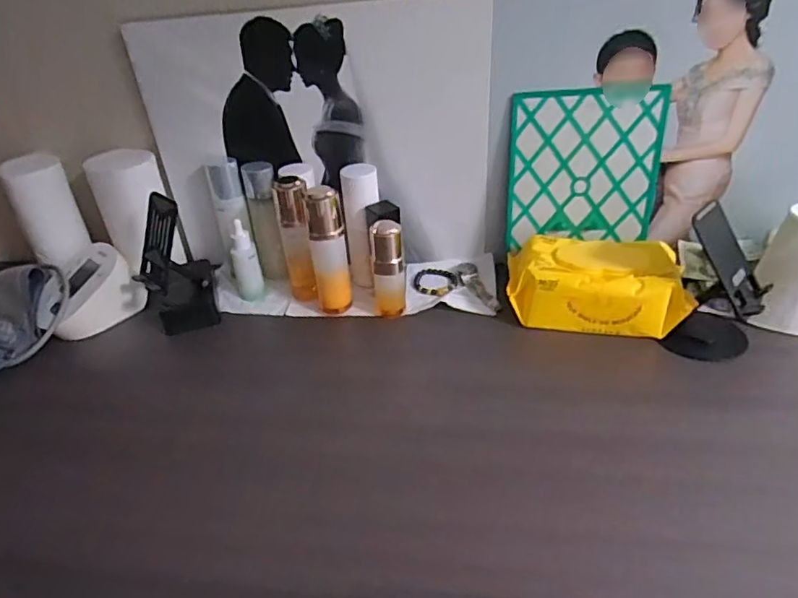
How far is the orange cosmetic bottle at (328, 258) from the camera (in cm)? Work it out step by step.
Edge pixels: (319, 186), (337, 314)
Physical span ≈ 15.7 cm
Span in the image = √((337 − 319)² + (314 − 186)²) = 129 px
Focal length ≈ 550 px
Distance from the camera = focal length × physical span ÷ span in the image = 550 × 15.7 ÷ 129 = 66.9 cm
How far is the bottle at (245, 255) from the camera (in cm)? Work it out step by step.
Edge pixels: (234, 219), (255, 300)
Physical span ≈ 11.2 cm
Span in the image = √((255 − 234)² + (300 − 219)²) = 84 px
Distance from the camera = focal length × physical span ÷ span in the image = 550 × 11.2 ÷ 84 = 73.3 cm
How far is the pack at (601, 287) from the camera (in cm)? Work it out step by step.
Edge pixels: (506, 291), (697, 303)
Physical span ≈ 22.3 cm
Span in the image = √((697 − 506)² + (303 − 291)²) = 191 px
Distance from the camera = focal length × physical span ÷ span in the image = 550 × 22.3 ÷ 191 = 64.2 cm
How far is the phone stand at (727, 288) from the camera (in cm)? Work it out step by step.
Edge pixels: (720, 203), (679, 356)
Physical span ≈ 16.4 cm
Span in the image = √((720 − 679)² + (356 − 203)²) = 158 px
Distance from the camera = focal length × physical span ÷ span in the image = 550 × 16.4 ÷ 158 = 57.1 cm
